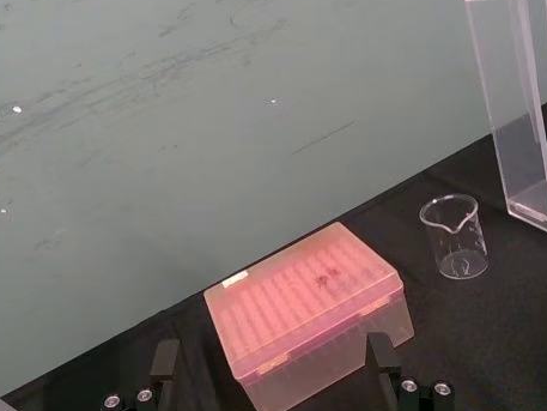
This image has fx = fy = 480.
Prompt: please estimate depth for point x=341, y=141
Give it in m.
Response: 0.714

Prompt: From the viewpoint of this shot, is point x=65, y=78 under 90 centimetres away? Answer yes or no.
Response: Yes.

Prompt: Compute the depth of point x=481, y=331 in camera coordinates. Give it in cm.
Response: 29.6

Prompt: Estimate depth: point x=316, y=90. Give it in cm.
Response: 67.2

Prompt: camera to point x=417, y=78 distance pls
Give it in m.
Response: 0.721

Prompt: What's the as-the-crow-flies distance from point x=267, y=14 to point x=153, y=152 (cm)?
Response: 23.7

